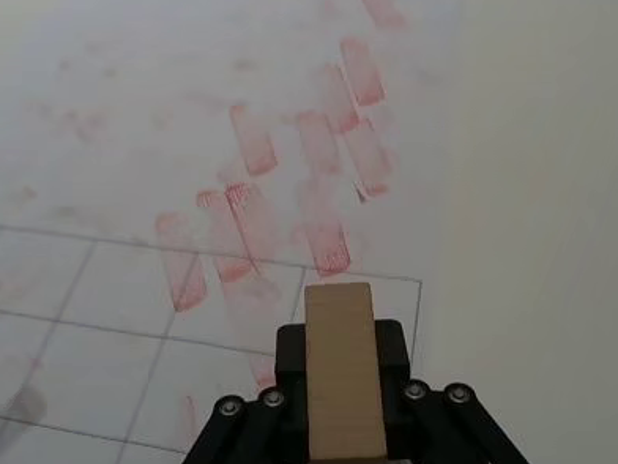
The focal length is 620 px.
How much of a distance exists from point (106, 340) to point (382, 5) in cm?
19.7

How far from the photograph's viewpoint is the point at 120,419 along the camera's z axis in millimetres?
212

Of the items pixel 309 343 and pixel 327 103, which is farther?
pixel 327 103

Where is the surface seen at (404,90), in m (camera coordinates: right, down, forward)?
(0.042, -0.062, 0.266)

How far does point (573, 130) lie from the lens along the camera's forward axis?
246 mm

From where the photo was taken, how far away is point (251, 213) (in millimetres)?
245

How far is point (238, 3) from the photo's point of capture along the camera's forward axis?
12.18 inches

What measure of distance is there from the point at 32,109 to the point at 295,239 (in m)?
0.145

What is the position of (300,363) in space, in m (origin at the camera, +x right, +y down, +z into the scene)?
(-0.002, 0.033, 0.161)

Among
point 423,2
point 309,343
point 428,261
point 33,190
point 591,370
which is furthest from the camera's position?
point 423,2

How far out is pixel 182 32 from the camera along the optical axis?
0.992ft

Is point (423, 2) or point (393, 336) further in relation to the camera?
point (423, 2)

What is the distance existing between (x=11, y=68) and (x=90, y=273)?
0.131 meters

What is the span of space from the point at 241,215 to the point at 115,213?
0.171ft

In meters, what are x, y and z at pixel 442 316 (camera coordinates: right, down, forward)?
(0.046, 0.029, 0.215)

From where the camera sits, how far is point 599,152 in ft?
0.785

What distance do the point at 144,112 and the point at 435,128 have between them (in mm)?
129

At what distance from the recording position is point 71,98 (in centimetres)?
28.7

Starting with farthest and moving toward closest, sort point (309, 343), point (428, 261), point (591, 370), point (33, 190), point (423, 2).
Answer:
point (423, 2), point (33, 190), point (428, 261), point (591, 370), point (309, 343)

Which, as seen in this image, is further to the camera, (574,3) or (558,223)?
(574,3)

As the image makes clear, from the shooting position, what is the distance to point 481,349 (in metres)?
0.207

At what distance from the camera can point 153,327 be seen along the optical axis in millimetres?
227

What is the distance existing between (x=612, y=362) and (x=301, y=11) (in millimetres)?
208
